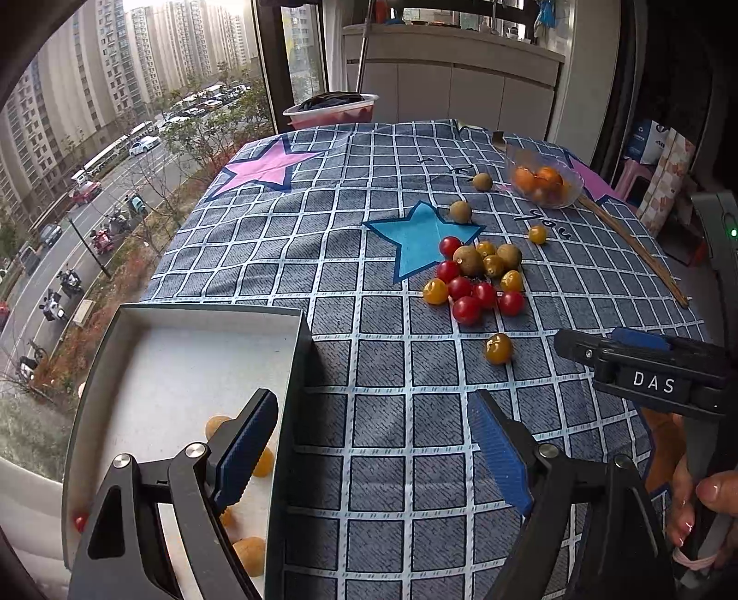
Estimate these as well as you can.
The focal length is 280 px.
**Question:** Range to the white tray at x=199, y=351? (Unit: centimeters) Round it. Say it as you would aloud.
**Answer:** Twenty-one centimetres.

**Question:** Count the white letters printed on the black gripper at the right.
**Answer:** There are three white letters.

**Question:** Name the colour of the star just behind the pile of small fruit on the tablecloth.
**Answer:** Teal blue

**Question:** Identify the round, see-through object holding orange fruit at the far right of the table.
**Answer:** A clear bowl

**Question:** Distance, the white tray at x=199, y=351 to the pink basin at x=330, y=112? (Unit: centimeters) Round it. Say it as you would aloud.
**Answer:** Ninety-seven centimetres.

